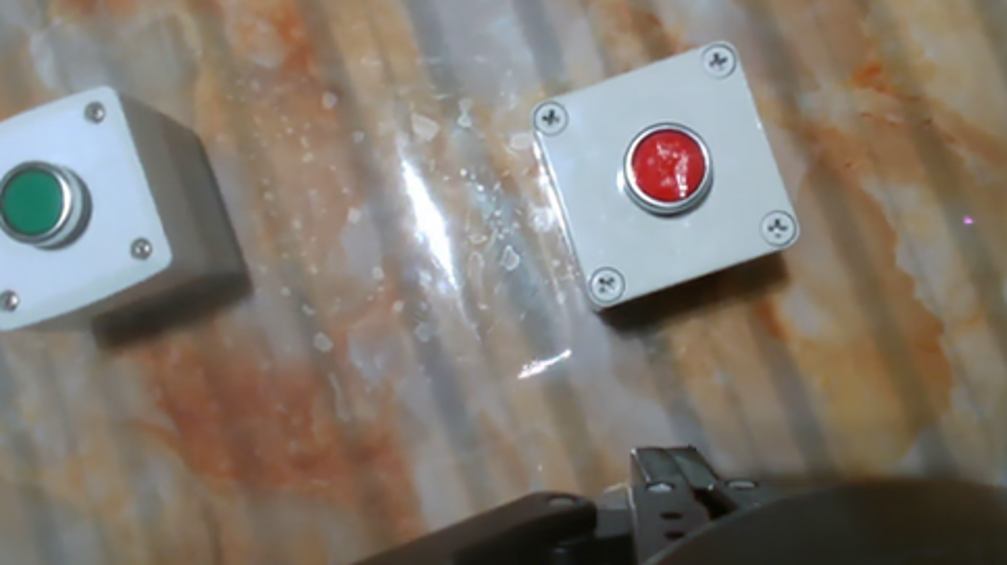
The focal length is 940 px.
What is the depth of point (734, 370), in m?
0.395
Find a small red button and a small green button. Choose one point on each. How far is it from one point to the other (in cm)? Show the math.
Small red button: at (670, 167), depth ≈ 30.6 cm
Small green button: at (30, 199), depth ≈ 33.0 cm
Offset in the image plane ≈ 22.0 cm
Depth offset = 33.0 − 30.6 = 2.4 cm
Straight-line distance = √(offset in the image plane² + depth offset²) = √(22.0² + 2.4²) = 22.1 cm
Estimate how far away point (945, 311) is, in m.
0.393
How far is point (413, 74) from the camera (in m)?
0.413
